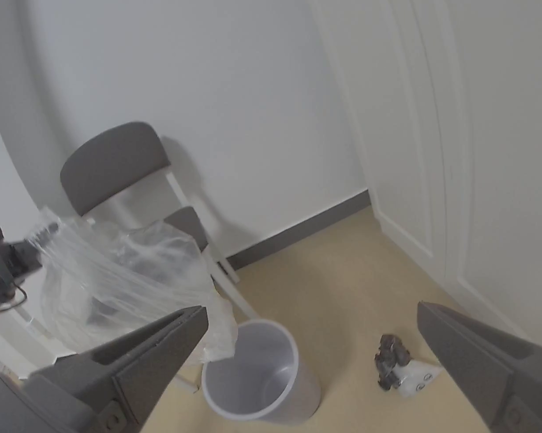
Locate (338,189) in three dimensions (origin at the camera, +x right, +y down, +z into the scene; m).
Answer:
(0.310, -0.123, 1.017)

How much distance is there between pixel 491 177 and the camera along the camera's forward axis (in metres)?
0.245

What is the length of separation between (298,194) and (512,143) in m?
0.837

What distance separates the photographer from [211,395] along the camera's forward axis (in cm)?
41.4

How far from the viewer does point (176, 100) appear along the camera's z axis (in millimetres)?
762

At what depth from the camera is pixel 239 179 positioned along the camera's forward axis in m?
0.935

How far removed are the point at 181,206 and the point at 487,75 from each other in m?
1.021

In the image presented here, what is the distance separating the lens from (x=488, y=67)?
0.165 m

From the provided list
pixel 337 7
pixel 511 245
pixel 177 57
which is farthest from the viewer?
pixel 177 57

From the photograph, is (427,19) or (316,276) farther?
(316,276)

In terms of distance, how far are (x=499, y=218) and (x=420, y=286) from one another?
440 millimetres

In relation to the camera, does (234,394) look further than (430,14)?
Yes

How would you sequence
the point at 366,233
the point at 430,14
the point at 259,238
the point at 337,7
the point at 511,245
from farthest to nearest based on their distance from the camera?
the point at 259,238 > the point at 366,233 > the point at 337,7 > the point at 511,245 > the point at 430,14

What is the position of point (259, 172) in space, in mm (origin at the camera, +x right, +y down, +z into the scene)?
(-47, -182, 932)

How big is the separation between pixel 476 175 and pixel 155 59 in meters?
0.999

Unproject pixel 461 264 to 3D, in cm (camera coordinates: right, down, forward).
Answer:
(43.3, 12.4, 41.2)

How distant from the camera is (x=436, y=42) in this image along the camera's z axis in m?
0.218

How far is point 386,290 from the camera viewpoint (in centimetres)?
68.1

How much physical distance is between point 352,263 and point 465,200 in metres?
0.562

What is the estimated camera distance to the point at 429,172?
1.306 feet

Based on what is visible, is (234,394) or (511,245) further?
(234,394)

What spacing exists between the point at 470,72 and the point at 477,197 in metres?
0.211

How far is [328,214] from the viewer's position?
106.7 cm
